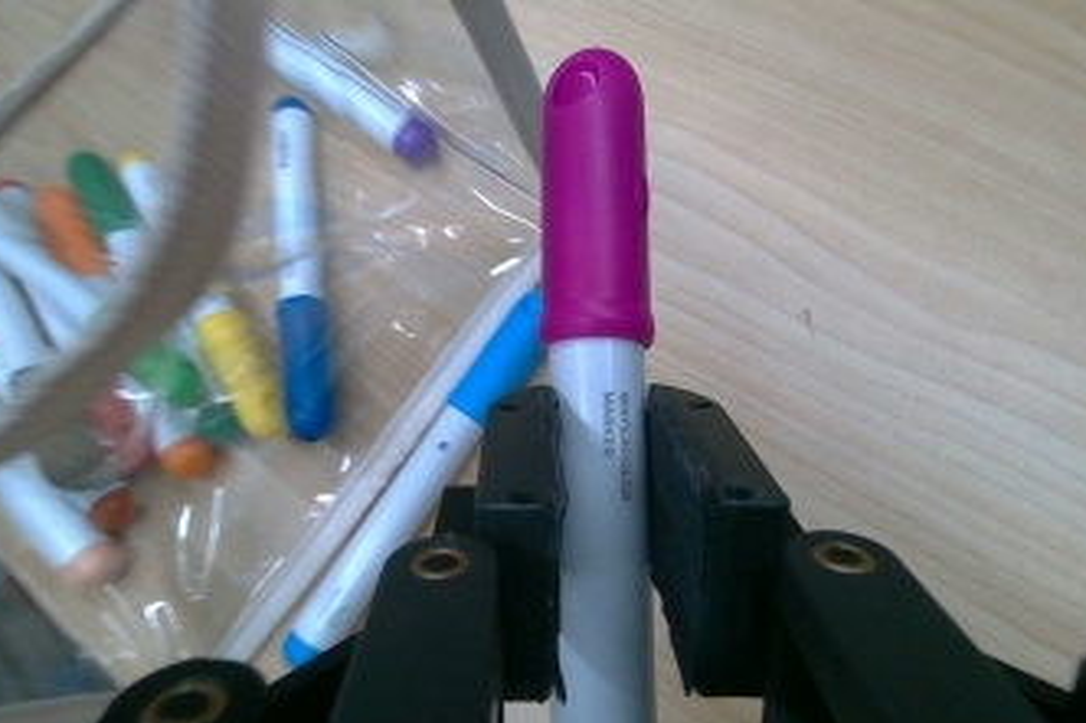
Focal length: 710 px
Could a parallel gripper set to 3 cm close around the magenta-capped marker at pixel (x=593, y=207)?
yes
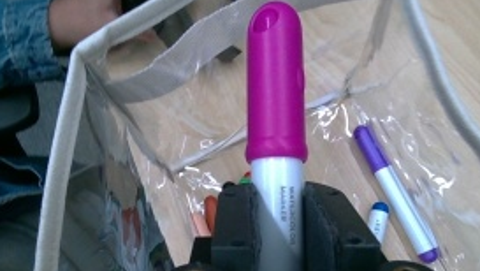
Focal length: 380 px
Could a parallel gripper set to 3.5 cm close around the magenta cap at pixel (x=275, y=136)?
yes
